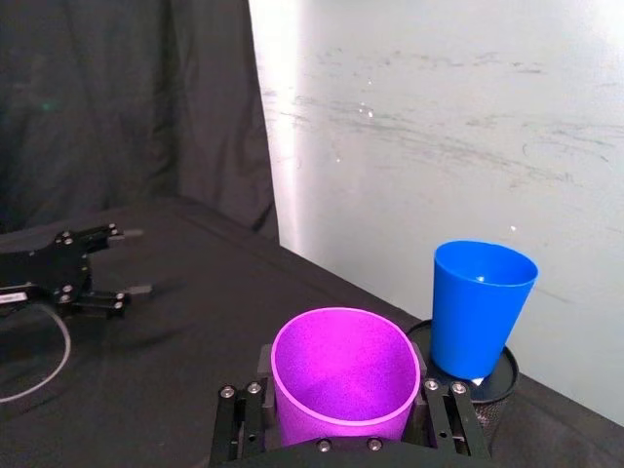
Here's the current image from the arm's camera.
* **deeper object, the blue cup vs the spot at x=448, y=423:** The blue cup.
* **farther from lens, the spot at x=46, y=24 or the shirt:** Not visible.
* **measured distance the spot at x=315, y=83 to the spot at x=203, y=178:** 339 millimetres.
* **the purple cup depth from viewpoint:** 170 millimetres.
